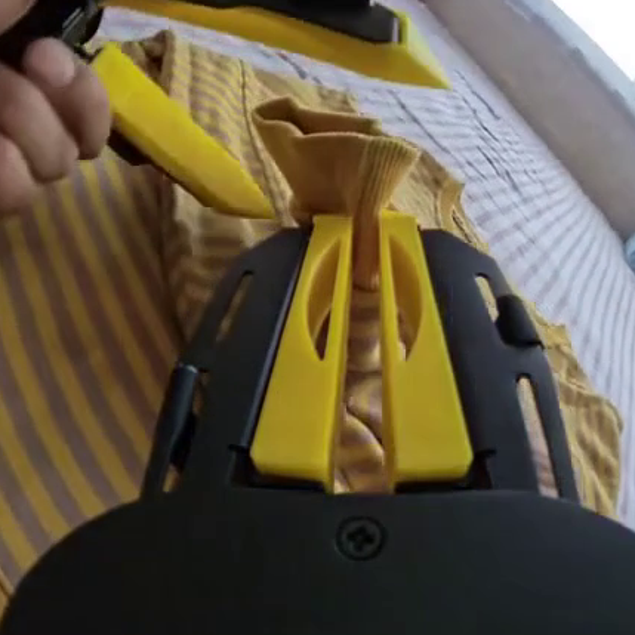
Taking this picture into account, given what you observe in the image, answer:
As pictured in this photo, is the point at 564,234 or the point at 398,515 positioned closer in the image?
the point at 398,515

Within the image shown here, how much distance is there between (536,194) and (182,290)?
43.10 inches

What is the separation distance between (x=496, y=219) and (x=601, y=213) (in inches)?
55.87

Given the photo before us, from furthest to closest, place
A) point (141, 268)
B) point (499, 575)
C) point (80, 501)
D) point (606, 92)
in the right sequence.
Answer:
point (606, 92) > point (141, 268) > point (80, 501) > point (499, 575)

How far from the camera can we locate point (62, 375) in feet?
0.710

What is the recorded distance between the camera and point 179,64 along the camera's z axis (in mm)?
351

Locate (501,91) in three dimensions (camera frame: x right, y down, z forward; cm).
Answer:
(100.9, -121.7, 188.0)

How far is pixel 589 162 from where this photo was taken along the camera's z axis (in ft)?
5.742

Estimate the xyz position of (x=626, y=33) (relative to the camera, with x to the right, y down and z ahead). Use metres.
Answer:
(1.808, -1.569, 1.561)

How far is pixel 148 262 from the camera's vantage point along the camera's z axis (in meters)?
0.279

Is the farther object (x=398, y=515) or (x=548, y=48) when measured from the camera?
(x=548, y=48)

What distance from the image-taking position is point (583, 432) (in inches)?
20.48

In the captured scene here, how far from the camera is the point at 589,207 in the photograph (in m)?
1.523

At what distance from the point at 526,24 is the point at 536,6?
147mm

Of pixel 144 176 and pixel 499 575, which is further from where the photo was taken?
pixel 144 176

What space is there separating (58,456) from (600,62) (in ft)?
8.691

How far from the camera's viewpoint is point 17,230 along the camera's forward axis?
0.750 feet

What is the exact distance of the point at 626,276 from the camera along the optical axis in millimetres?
1253

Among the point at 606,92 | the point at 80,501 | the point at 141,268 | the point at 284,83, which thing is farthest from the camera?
the point at 606,92

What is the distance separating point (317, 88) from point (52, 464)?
544mm

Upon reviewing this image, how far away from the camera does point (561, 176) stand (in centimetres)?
144.6

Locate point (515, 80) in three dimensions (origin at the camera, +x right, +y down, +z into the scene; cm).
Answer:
(108.0, -125.7, 181.6)

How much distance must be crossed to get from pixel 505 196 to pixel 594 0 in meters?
2.103
